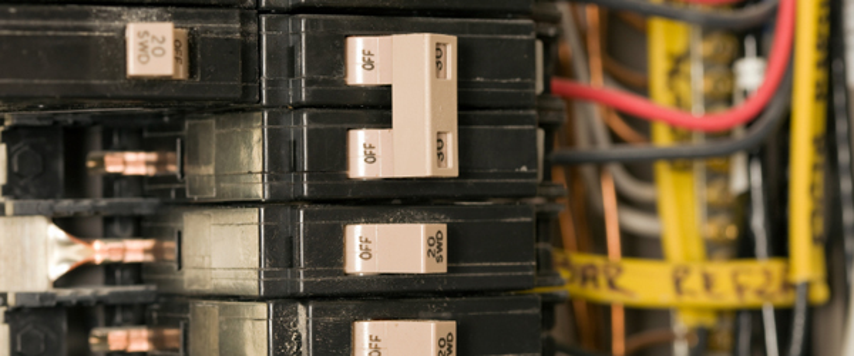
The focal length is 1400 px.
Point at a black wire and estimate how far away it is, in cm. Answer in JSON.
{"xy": [686, 150], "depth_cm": 44.5}
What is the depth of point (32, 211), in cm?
38.0
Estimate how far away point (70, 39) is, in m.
0.346
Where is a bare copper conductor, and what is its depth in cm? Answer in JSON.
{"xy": [133, 163], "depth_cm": 39.2}
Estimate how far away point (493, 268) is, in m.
0.371
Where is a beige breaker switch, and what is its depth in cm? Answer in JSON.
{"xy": [409, 103], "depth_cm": 36.0}
